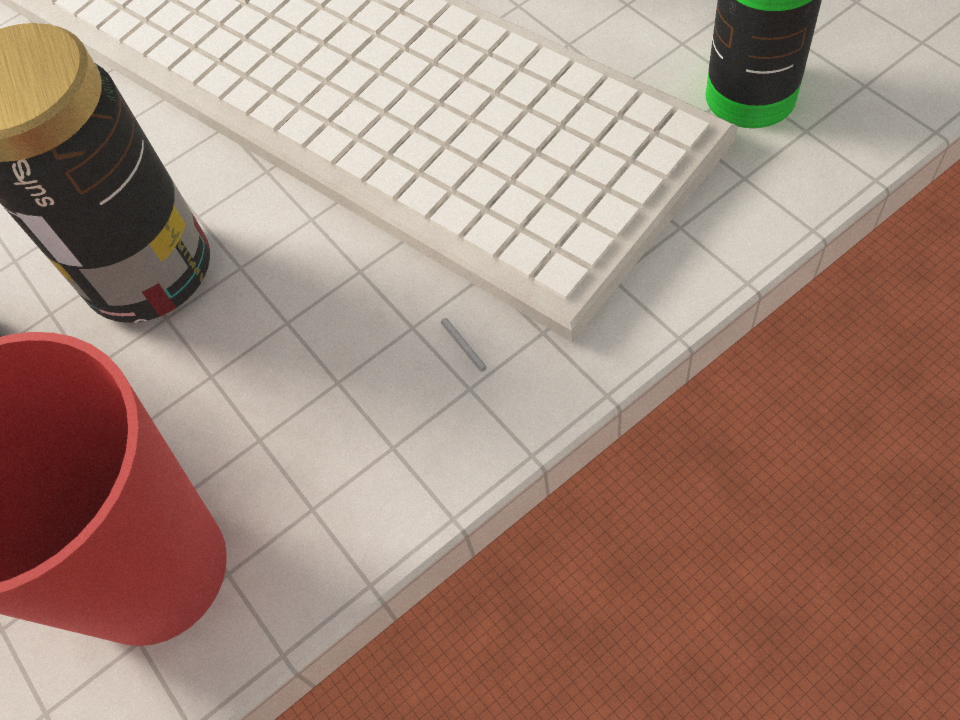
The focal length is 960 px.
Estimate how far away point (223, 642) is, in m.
0.360
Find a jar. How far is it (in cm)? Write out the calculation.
Location: (91, 180)
Opposite edges: (10, 214), (144, 134)
Size in the image = sqrt((144 - 10)^2 + (214 - 134)^2) = 156 px
Physical size: about 5.8 cm
Distance = focal length * physical size / size in the image = 960 * 5.8 / 156 = 35.7 cm
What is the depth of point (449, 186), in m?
0.432
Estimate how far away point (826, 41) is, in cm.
47.2
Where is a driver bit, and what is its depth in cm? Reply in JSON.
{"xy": [463, 345], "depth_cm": 40.7}
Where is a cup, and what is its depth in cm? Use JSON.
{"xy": [65, 480], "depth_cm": 35.5}
